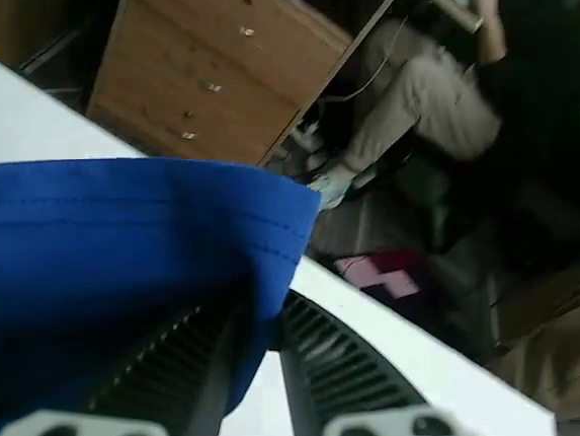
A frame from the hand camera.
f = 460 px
the wooden drawer cabinet at pixel (217, 63) depth value (metres) = 1.30
farther from viewpoint point (510, 86) vs point (434, 417) = point (510, 86)
depth to point (253, 427) (metres) = 0.35
point (243, 119) to the wooden drawer cabinet at pixel (217, 63) dist (metres) = 0.18
point (269, 339) camera range (metres) = 0.13
point (354, 164) / point (253, 427) distance (metres) = 1.36
farther one between point (354, 164) and point (243, 119) = point (354, 164)
point (212, 152) camera distance (metres) = 1.50
